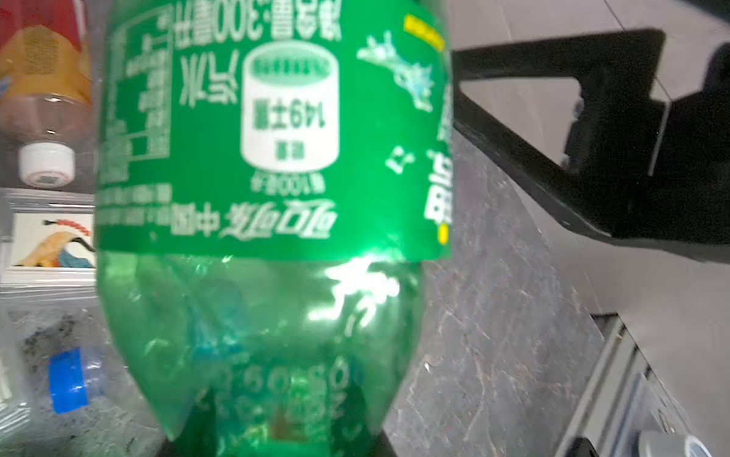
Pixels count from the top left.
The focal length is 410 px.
How far apart are the surface at (65, 242) and the surface at (3, 284) in real space, point to point?
3.3 centimetres
Which one is farther, camera-wise: the surface at (499, 274) or the surface at (110, 167)?
the surface at (499, 274)
Order the surface at (66, 64) and the surface at (65, 242) by distance to the camera: which is closest?
the surface at (65, 242)
Give me the depth of the surface at (615, 397).
61.1 centimetres
Tell me how far it is between the surface at (499, 274) and the surface at (597, 64).
41.4 centimetres
Work out how far the surface at (615, 397) is from the surface at (110, 167).
68.1 centimetres
